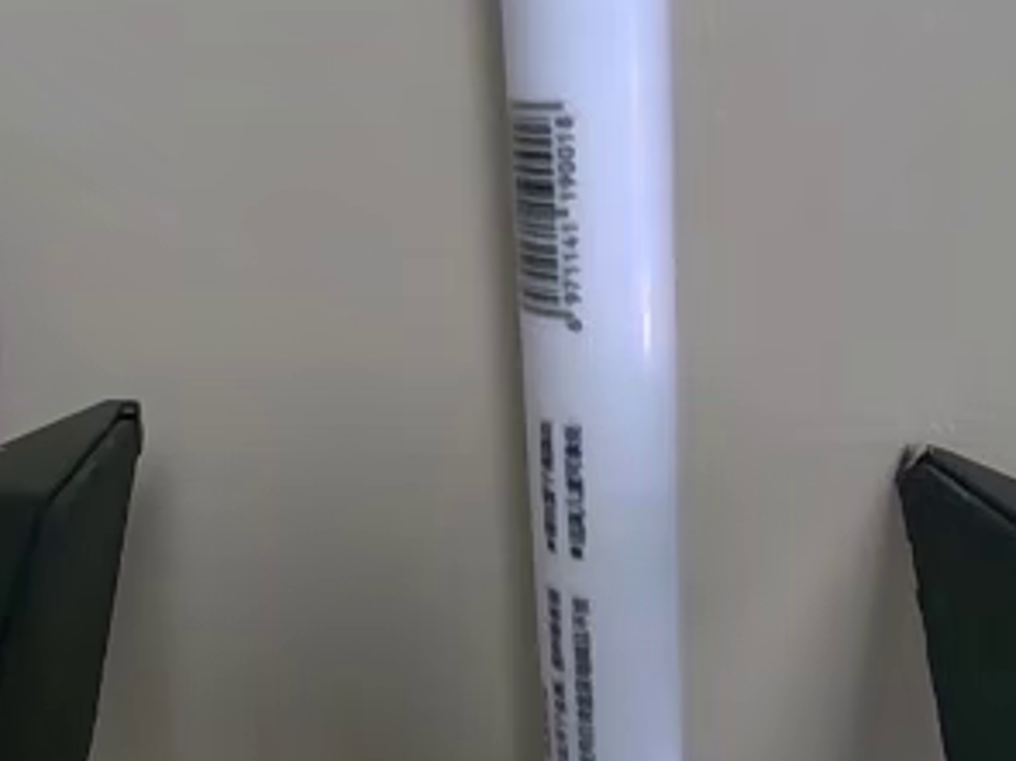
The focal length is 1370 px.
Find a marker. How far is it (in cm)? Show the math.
Location: (583, 328)
Endpoints: (526, 402), (674, 400)
Apparent span = √((674 - 526)² + (402 - 400)²) = 148 px
True span ≈ 1.5 cm
Distance from the camera = focal length · true span / apparent span = 1370 · 1.5 / 148 = 13.9 cm
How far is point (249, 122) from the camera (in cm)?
14.5
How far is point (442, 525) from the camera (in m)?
0.154
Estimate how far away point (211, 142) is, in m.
0.147
